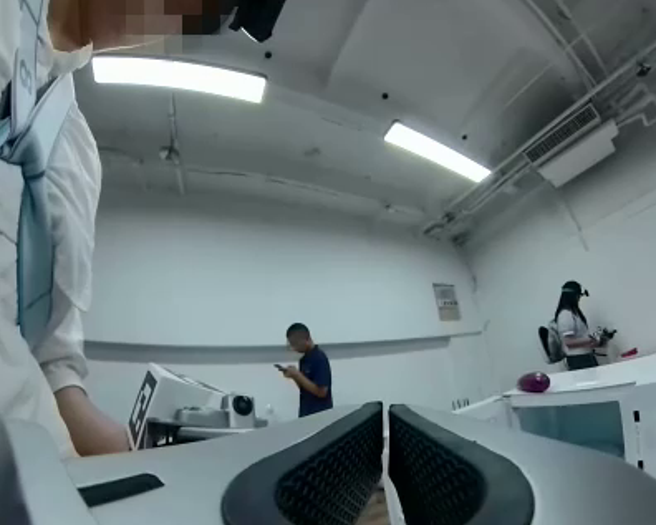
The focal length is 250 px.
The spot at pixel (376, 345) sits 2.82 meters from the camera.
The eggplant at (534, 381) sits 0.43 meters from the camera.
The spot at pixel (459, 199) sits 2.89 meters from the camera.
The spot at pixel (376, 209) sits 3.40 meters from the camera.
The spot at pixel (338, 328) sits 2.72 meters from the camera.
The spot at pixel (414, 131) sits 1.87 meters from the camera.
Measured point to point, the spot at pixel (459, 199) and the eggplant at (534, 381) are 2.95 meters apart.
